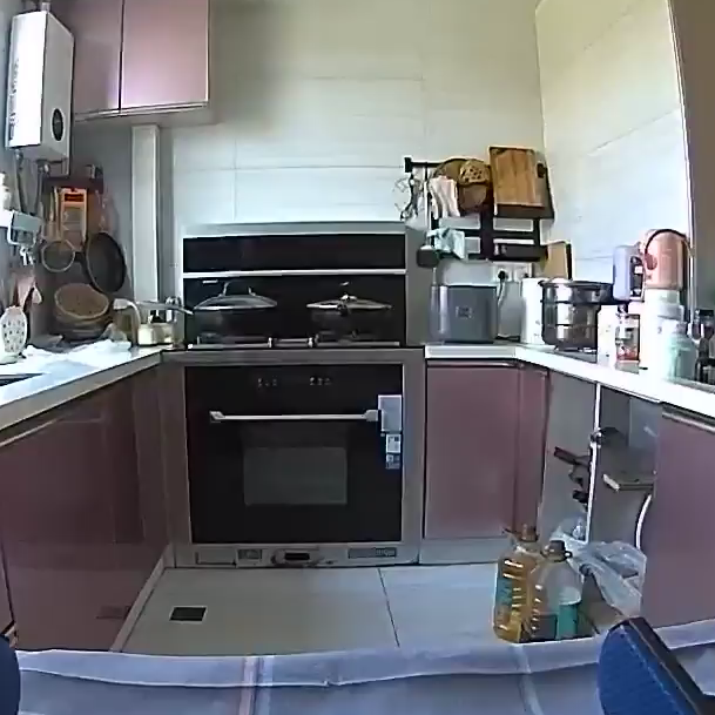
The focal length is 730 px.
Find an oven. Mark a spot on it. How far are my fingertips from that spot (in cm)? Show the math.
Where the fingertips would meet: pixel (307, 610), depth ~ 13.1 cm
Oven: pixel (303, 447), depth ~ 252.0 cm
Forward = object depth - fingertip depth = 252.0 - 13.1 = 238.9 cm
Right of the fingertips ~ -1.9 cm
Down from the fingertips ~ 5.7 cm
Straight-line distance = sqrt(forward**2 + right**2 + down**2) = sqrt(238.9**2 + (-1.9)**2 + 5.7**2) = 239.0 cm
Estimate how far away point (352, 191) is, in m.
2.92
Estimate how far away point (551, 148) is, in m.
2.83
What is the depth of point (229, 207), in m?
2.93
